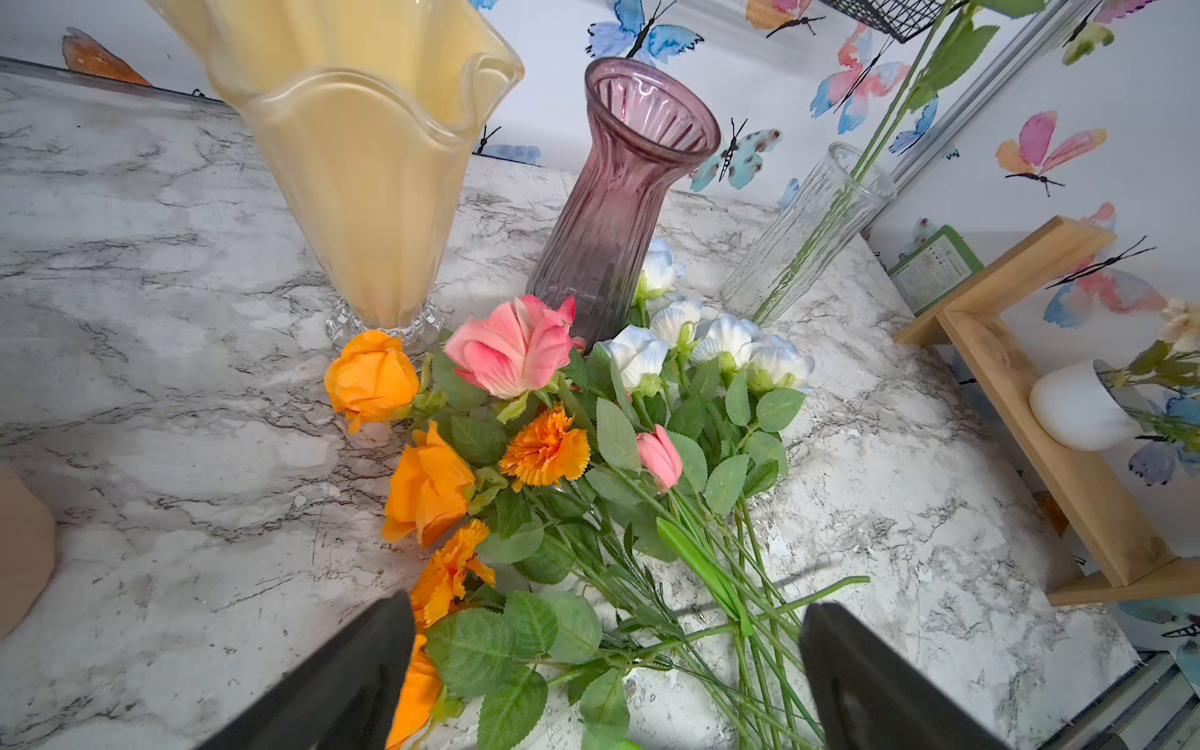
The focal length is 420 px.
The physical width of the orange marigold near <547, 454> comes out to 51 mm.
